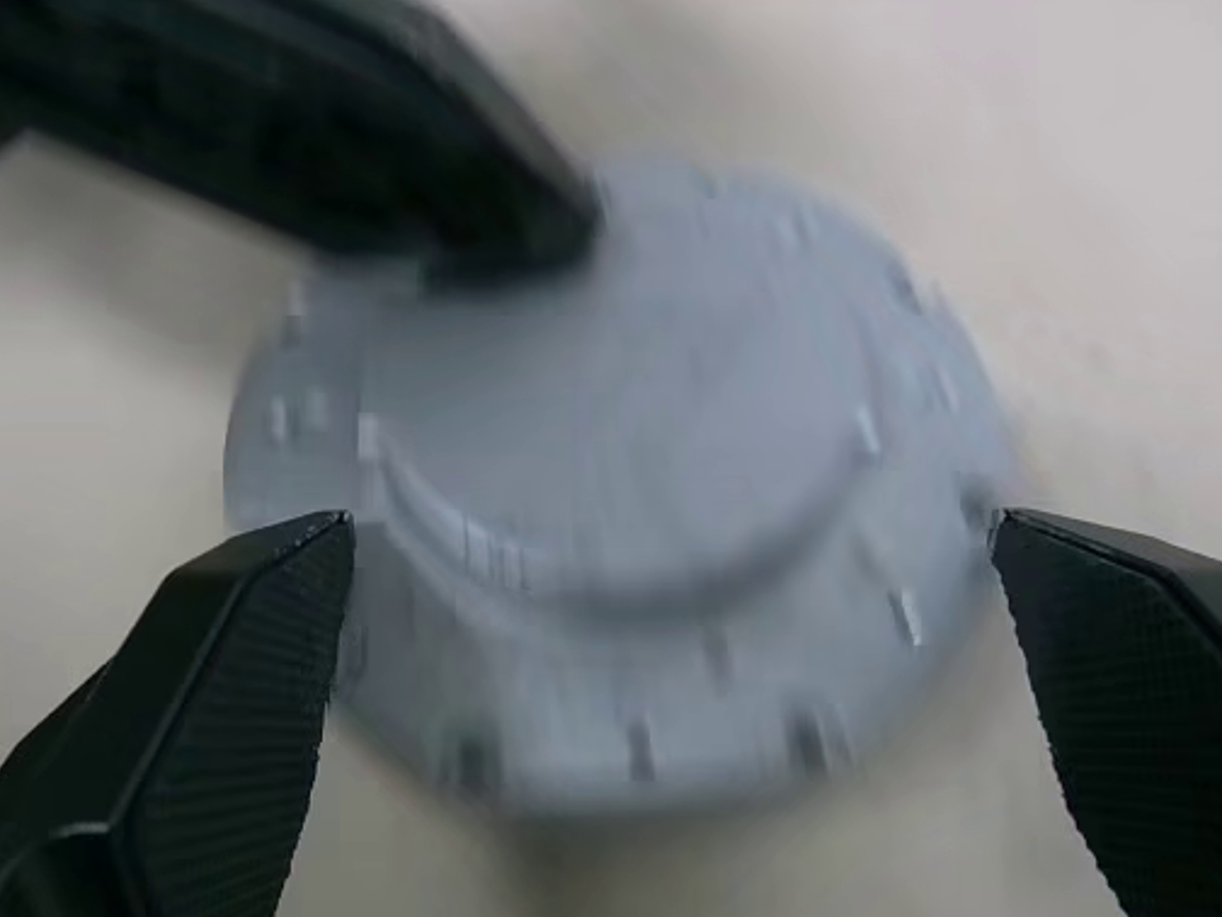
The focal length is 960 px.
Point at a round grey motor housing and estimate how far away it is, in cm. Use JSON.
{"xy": [672, 491], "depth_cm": 10.8}
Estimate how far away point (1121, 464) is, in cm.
14.0
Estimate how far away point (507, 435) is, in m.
0.11
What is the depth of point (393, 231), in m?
0.12
